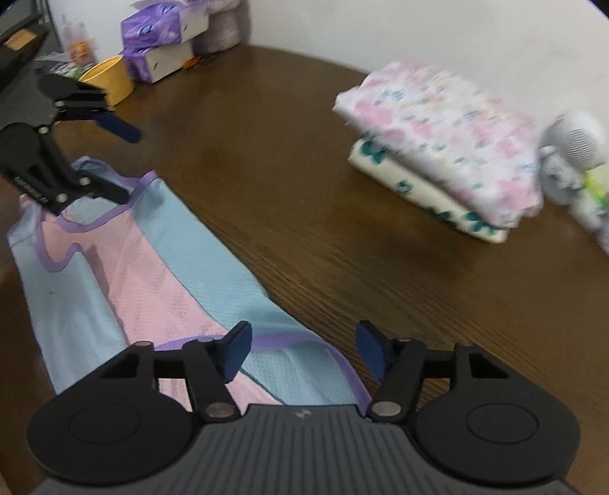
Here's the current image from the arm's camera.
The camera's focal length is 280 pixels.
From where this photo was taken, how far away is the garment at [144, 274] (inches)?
8.5
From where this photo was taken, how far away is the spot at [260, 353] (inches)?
7.4
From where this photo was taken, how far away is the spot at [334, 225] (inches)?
9.7
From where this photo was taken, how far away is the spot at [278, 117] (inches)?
12.8
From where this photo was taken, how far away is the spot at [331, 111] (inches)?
13.1
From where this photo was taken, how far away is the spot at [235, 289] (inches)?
8.2
